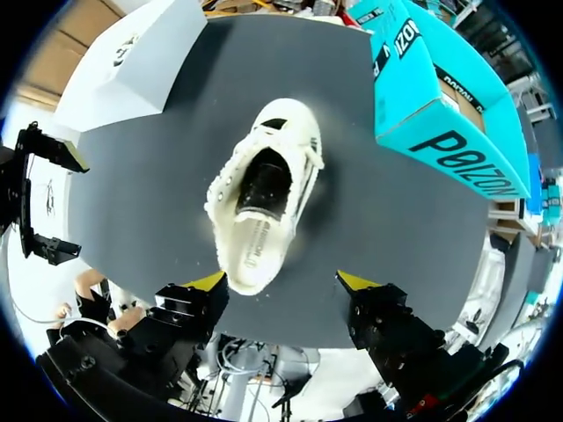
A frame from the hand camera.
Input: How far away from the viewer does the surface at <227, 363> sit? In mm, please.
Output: Maybe 678 millimeters.
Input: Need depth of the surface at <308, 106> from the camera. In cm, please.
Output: Around 25.7 centimeters.
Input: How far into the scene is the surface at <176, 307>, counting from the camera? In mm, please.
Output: Depth: 65 millimeters.
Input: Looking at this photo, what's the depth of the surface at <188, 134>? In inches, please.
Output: Maybe 10.3 inches.
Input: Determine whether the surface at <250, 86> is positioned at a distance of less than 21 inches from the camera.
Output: Yes
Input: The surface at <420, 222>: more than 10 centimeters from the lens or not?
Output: Yes
